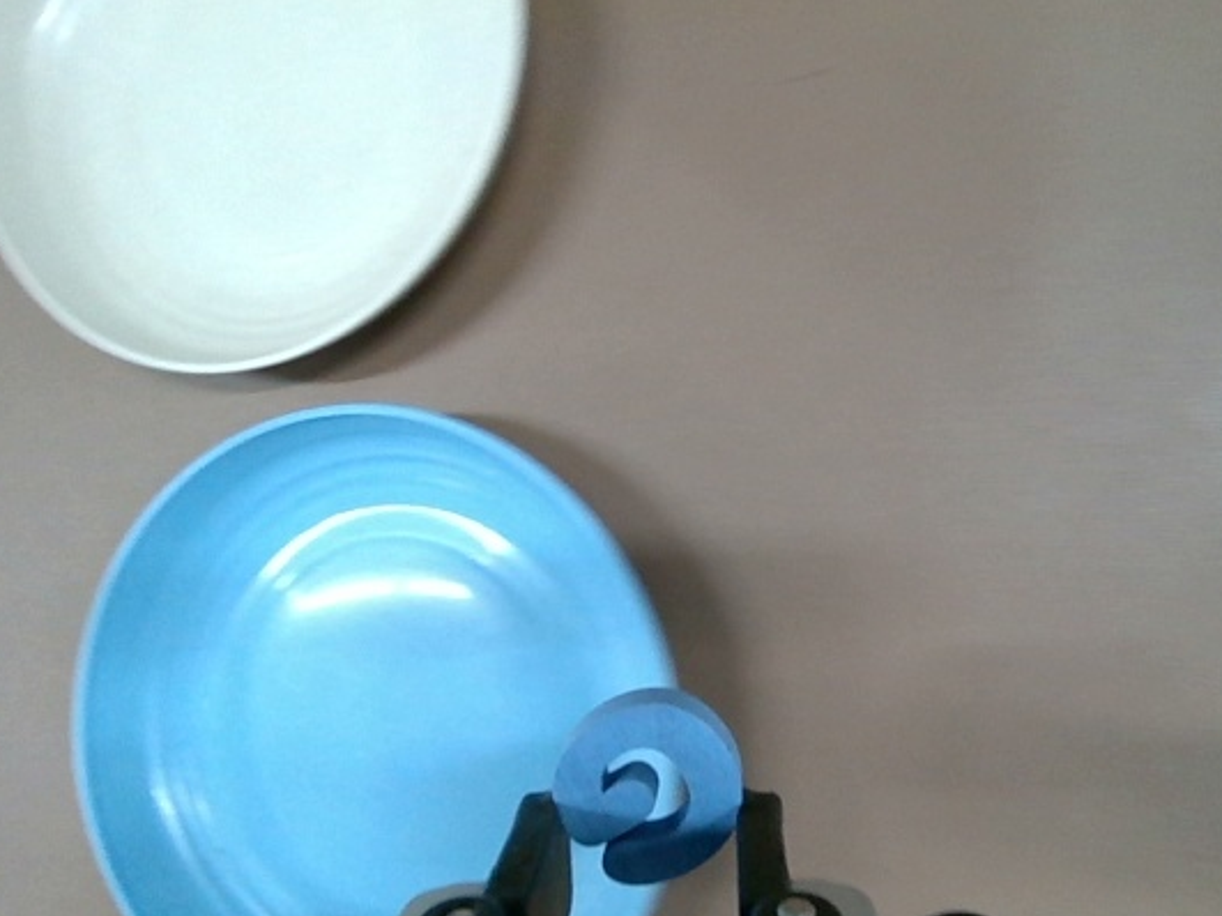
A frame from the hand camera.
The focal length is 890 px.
the blue letter at <650, 788> real width ... 3.2 centimetres.
